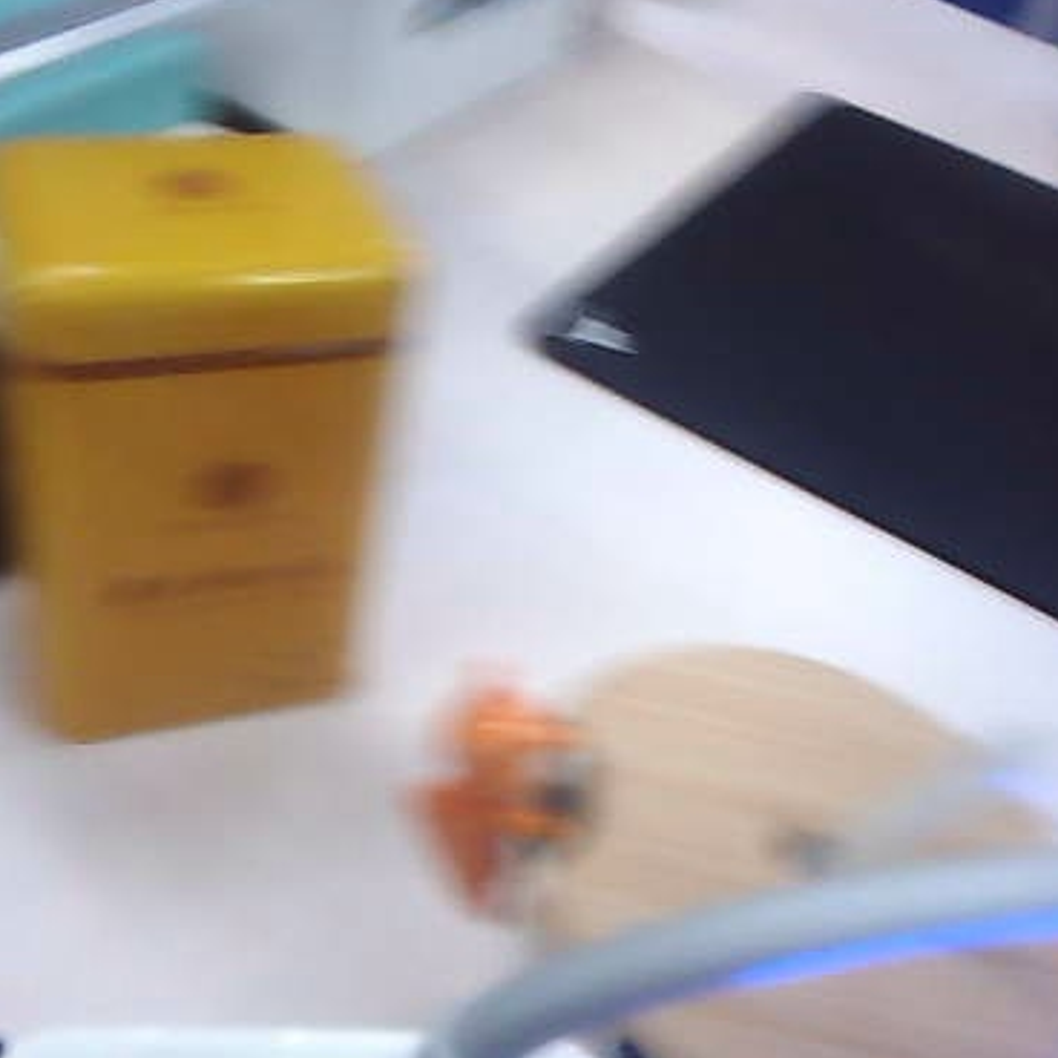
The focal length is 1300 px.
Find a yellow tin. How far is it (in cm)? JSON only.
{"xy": [194, 291], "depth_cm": 24.7}
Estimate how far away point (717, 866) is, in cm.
22.9
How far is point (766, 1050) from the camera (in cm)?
20.5
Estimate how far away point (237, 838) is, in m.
0.314
